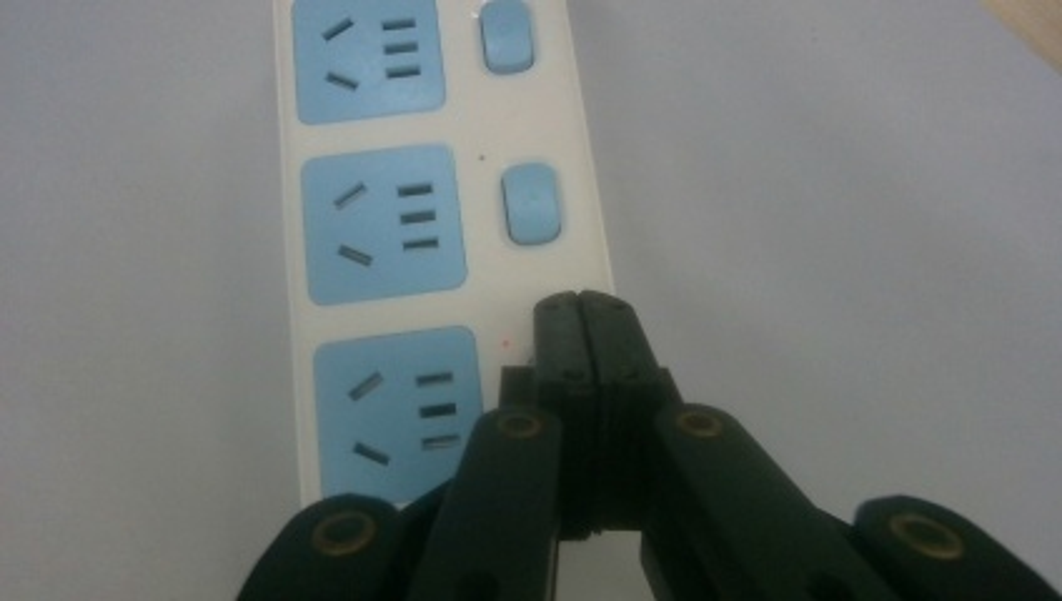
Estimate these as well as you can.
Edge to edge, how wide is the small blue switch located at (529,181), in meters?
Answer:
0.011 meters
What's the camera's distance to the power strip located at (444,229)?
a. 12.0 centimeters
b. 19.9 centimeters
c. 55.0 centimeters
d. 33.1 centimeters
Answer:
a
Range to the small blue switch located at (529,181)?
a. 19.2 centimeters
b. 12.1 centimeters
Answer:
b
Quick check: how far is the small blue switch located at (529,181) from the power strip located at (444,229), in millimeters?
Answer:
22 millimeters
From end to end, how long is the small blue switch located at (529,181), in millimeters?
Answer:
18 millimeters
